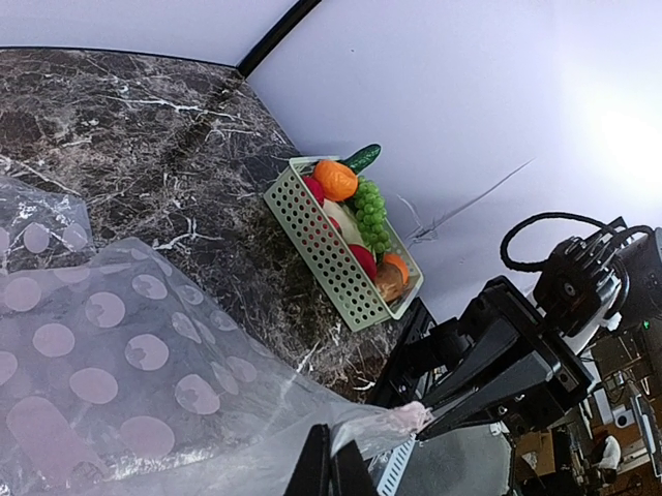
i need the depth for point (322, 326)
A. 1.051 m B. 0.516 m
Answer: B
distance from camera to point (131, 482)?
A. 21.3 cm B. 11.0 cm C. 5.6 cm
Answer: A
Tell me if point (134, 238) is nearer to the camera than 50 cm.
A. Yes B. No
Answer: A
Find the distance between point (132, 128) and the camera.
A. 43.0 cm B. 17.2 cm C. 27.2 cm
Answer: A
